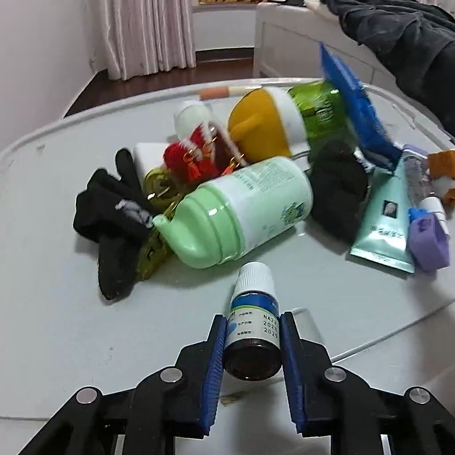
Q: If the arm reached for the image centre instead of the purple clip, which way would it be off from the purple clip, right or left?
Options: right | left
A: left
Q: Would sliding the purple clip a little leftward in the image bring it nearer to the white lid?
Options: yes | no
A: yes
